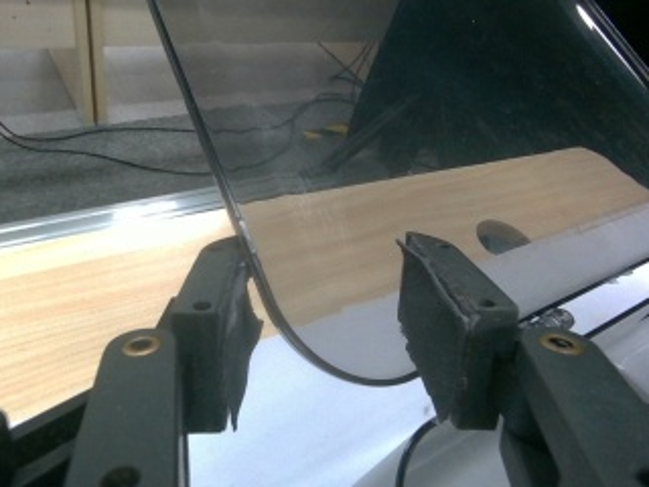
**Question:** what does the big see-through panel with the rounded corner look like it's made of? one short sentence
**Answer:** it looks like glass or clear plastic.

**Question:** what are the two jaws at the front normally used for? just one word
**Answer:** gripping

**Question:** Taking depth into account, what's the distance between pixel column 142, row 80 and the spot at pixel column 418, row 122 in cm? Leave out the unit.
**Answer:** 154.8

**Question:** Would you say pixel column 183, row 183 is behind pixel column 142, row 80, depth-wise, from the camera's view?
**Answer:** No.

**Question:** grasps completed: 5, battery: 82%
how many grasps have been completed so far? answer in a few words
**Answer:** 5 grasps completed

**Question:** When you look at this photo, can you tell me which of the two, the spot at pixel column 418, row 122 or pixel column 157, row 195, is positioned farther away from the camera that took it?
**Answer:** pixel column 157, row 195

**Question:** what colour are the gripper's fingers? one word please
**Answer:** black

